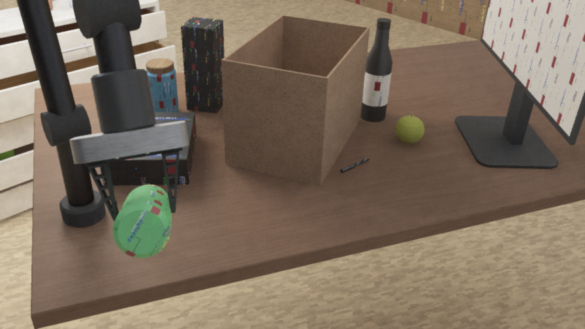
Pixel column 173, row 108 has a depth from the camera of 1277 mm.
The box located at column 203, row 63 has a depth from the camera of 1250 mm.
The monitor located at column 539, row 75 has a depth from the camera of 1058 mm.
The jar located at column 143, row 222 has a depth from the camera of 598 mm.
Pixel column 50, row 220 has a depth from the camera of 949 mm.
Pixel column 340, row 190 has a depth from the camera of 1054 mm.
Pixel column 12, row 189 appears at a camera distance of 2042 mm.
Pixel column 517, row 101 sits 1178 mm from the camera.
